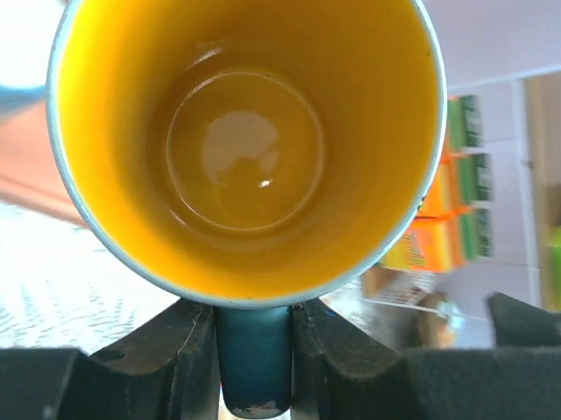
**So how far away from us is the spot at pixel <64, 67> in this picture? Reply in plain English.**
Its depth is about 0.085 meters.

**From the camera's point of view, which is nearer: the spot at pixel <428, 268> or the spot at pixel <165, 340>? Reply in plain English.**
The spot at pixel <165, 340> is the nearer one.

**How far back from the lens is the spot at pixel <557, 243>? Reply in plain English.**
Roughly 0.514 meters.

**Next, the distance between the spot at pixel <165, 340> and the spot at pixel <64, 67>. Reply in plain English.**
I get 0.059 meters.

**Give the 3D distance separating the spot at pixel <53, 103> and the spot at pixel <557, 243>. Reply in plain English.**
It comes to 0.572 meters.

